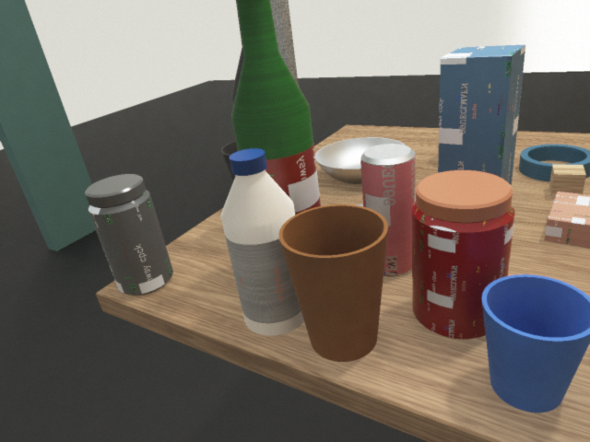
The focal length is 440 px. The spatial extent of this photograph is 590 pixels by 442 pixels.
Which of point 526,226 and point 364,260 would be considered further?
point 526,226

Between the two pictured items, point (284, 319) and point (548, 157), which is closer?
point (284, 319)

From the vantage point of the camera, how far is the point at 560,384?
11.59 inches

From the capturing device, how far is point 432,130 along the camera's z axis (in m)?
0.901

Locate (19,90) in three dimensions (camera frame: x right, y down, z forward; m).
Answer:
(-1.187, -0.563, 1.911)

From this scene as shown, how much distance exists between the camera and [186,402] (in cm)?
123.1

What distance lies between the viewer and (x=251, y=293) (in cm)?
40.0

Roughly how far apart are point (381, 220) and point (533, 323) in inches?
5.43

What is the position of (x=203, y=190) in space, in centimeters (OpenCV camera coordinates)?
(-54.6, -18.4, 263.5)

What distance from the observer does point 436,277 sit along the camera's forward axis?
0.359 meters

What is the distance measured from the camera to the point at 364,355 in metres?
0.380

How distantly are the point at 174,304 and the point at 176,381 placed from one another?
93.4 cm

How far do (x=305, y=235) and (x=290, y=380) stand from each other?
0.426 feet

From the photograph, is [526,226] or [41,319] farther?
[41,319]

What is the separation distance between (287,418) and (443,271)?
932 millimetres

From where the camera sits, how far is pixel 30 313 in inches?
67.63

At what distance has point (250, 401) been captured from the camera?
3.957 feet
